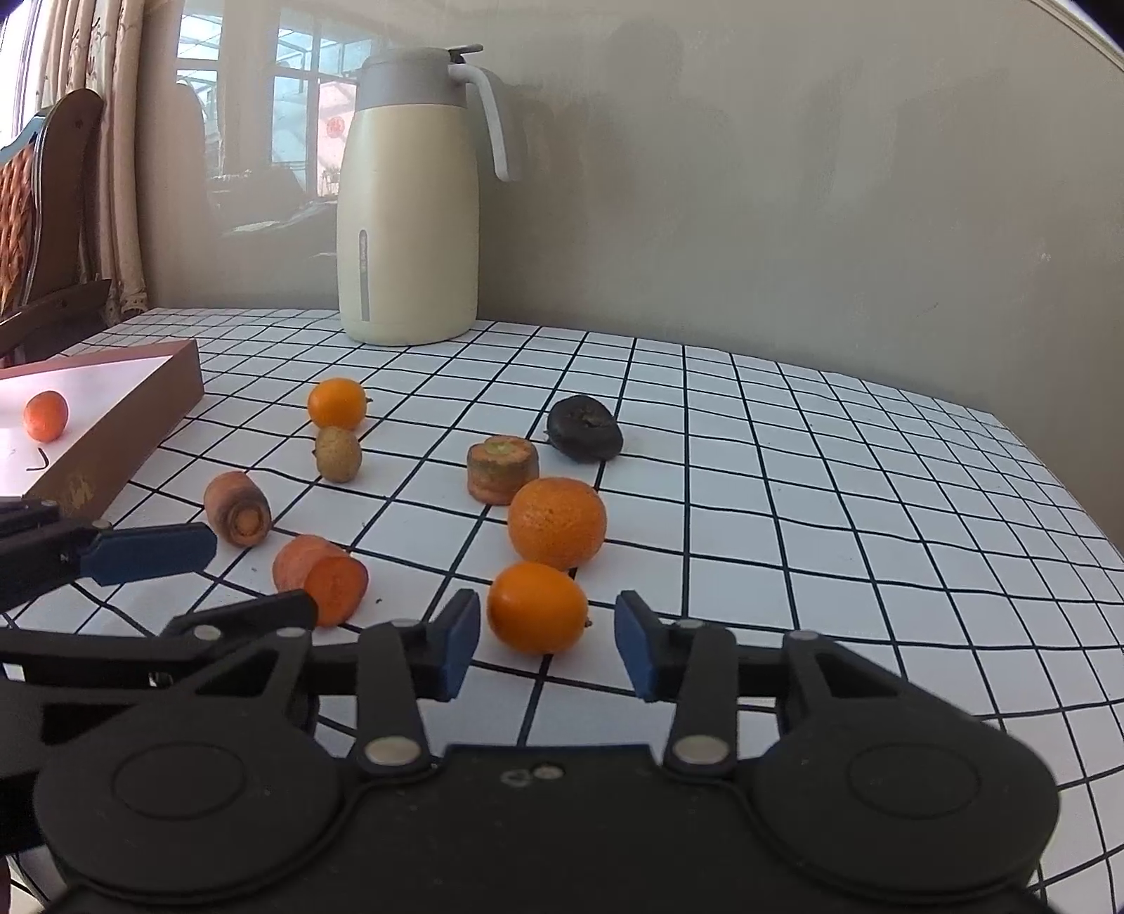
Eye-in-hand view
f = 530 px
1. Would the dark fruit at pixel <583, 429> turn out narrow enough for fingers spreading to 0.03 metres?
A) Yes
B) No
B)
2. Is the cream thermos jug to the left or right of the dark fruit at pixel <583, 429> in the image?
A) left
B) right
A)
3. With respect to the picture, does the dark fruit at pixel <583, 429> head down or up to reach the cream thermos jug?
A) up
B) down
A)
